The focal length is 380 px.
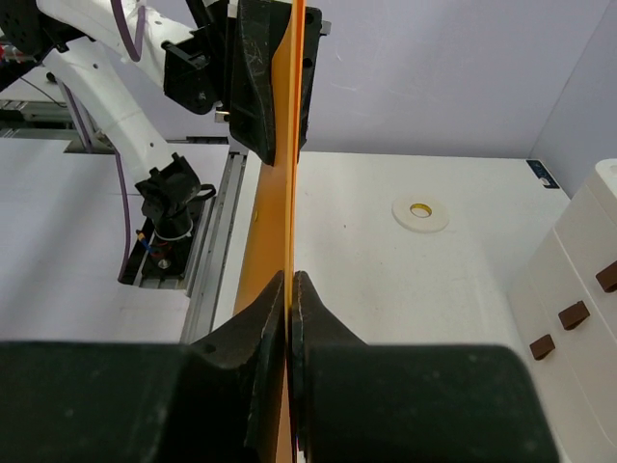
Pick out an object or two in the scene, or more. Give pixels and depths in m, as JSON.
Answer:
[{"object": "tape roll", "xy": [419, 213], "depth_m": 0.739}, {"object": "small dark sticker", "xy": [540, 172], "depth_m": 0.867}]

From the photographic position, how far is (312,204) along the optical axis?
752mm

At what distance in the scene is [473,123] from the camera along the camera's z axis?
2.861 feet

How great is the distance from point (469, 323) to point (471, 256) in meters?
0.15

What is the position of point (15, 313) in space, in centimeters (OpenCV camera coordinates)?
(-43.4, 11.2, 55.3)

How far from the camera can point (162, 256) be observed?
2.053 ft

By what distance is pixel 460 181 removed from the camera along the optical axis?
0.83 meters

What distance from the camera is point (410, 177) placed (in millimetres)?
830

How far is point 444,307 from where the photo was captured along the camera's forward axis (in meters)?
0.59

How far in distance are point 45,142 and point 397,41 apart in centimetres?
81.8

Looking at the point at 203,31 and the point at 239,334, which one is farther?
the point at 203,31

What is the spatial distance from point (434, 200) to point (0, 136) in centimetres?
99.5

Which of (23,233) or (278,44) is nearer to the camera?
(278,44)

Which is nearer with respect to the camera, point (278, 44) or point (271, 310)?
point (271, 310)

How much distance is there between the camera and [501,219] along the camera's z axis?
29.29 inches

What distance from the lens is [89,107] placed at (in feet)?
1.66

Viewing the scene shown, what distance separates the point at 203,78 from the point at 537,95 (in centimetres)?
76.9

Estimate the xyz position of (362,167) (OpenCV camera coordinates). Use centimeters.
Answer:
(12.0, -15.7, 85.0)
